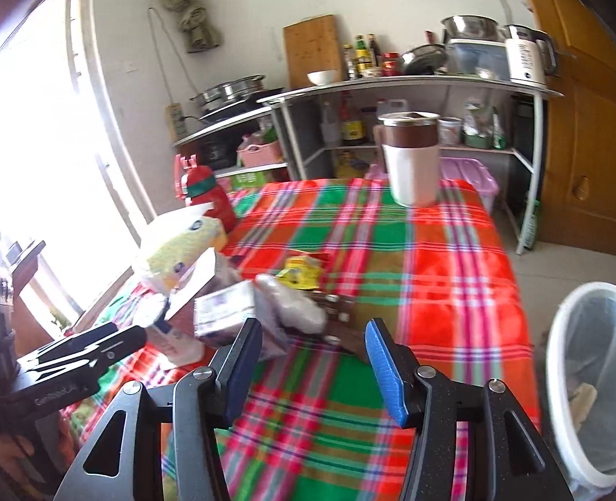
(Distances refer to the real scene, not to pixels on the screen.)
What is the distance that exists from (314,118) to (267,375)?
1.232 meters

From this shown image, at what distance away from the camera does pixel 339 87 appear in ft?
2.667

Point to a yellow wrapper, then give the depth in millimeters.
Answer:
(299,271), 253 millimeters

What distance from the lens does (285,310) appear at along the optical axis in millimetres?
198

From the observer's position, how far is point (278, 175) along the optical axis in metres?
1.138

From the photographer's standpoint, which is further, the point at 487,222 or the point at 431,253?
the point at 487,222

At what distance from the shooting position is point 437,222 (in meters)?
0.303

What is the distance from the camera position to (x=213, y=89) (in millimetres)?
1168

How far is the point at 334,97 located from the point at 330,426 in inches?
49.94

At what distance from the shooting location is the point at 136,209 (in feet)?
3.652

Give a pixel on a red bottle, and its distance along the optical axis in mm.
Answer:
[203,191], 387 mm

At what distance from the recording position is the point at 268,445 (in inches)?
5.52

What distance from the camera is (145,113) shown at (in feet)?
3.205

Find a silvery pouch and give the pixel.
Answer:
(294, 302)

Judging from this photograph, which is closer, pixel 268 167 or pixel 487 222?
pixel 487 222

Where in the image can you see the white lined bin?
(589, 379)

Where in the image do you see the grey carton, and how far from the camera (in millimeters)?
[229,309], 168 millimeters

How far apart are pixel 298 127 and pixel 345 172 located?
0.405 m

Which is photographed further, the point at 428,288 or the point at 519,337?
the point at 428,288

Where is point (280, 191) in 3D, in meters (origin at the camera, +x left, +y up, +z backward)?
(0.055, 0.119, -0.490)

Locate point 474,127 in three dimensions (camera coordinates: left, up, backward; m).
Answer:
(-0.729, 0.553, -0.826)

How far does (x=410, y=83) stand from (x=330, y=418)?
1.074 m
